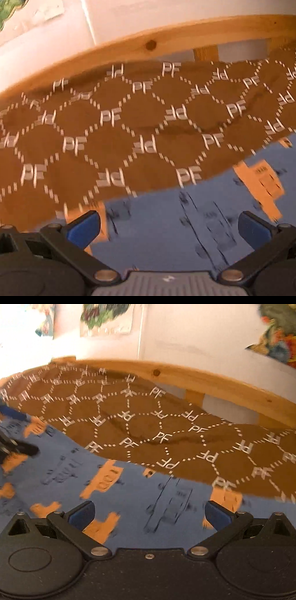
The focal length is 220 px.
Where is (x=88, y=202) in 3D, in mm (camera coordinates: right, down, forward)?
(-66, 59, 228)

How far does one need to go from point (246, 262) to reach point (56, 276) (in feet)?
0.206

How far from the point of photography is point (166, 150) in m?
0.295

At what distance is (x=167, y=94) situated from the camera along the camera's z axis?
0.339 meters

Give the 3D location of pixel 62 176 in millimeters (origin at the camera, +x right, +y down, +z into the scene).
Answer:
(-102, 33, 243)

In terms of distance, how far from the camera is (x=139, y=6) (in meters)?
0.366

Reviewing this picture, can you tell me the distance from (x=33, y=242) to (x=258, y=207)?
0.223 metres

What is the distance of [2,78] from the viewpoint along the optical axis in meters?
0.381

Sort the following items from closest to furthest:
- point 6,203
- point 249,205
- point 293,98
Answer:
point 6,203
point 249,205
point 293,98

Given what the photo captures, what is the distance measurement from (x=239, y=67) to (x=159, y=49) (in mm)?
161

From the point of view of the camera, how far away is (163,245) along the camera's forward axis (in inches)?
7.92

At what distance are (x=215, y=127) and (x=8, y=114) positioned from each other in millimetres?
327

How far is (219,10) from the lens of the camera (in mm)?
386

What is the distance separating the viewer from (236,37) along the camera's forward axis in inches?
14.60

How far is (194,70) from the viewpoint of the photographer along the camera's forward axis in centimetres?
37.4

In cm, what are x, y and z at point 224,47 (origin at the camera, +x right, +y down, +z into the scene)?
(15.0, -20.5, 38.5)

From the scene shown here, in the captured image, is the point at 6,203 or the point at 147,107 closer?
the point at 6,203

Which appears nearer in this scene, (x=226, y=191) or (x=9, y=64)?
(x=226, y=191)

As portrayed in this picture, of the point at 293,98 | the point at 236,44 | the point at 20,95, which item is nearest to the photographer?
the point at 293,98

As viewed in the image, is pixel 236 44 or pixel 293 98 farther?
pixel 236 44

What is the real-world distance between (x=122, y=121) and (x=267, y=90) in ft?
0.822

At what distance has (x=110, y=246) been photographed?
190mm

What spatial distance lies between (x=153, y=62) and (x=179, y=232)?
288mm
